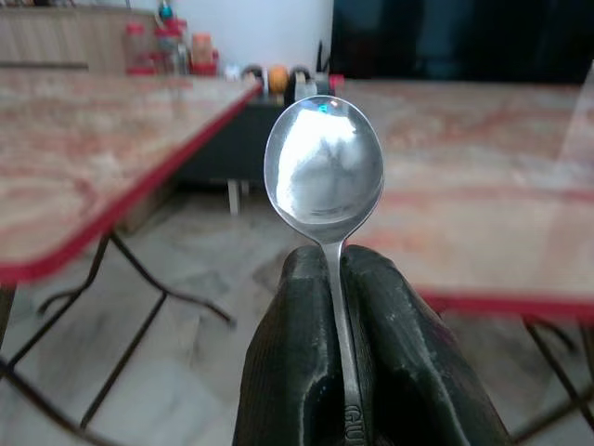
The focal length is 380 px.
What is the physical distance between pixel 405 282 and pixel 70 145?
0.475 meters

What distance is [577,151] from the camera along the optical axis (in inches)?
17.98

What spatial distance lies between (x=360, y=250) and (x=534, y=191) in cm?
32.0

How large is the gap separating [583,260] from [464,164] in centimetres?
17.9

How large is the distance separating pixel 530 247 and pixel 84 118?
1.919ft

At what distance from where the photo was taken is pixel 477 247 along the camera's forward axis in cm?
25.8

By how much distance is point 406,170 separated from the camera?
0.387 metres

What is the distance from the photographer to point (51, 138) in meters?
0.463

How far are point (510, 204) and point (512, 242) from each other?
67 mm

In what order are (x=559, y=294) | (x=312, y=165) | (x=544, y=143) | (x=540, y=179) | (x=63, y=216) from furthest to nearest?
1. (x=544, y=143)
2. (x=540, y=179)
3. (x=63, y=216)
4. (x=559, y=294)
5. (x=312, y=165)

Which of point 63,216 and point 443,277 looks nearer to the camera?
point 443,277

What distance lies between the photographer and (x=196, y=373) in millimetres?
1060

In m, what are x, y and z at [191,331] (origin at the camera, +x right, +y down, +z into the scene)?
(-0.333, 0.357, 1.208)

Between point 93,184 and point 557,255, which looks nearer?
point 557,255

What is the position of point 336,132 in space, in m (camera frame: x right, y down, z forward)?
(0.014, -0.029, 0.128)

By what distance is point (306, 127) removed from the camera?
0.423 feet

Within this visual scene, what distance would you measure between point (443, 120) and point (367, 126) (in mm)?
523

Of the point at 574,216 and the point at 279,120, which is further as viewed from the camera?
the point at 574,216

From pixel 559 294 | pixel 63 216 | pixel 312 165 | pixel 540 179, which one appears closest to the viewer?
pixel 312 165

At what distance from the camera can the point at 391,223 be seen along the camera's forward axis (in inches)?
11.28

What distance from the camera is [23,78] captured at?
0.877 metres

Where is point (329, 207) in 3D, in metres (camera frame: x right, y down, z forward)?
(0.011, -0.004, 0.121)

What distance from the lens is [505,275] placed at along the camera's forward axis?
0.760 feet
